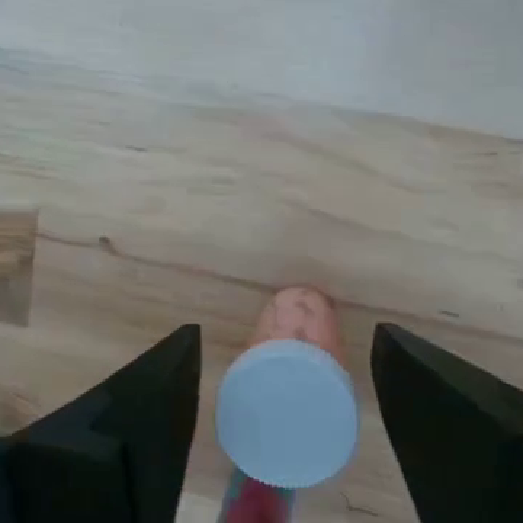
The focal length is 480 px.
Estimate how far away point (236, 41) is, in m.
0.129
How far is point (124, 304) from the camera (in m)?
0.149
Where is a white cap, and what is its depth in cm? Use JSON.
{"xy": [288, 401], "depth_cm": 7.8}
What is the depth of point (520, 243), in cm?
12.7
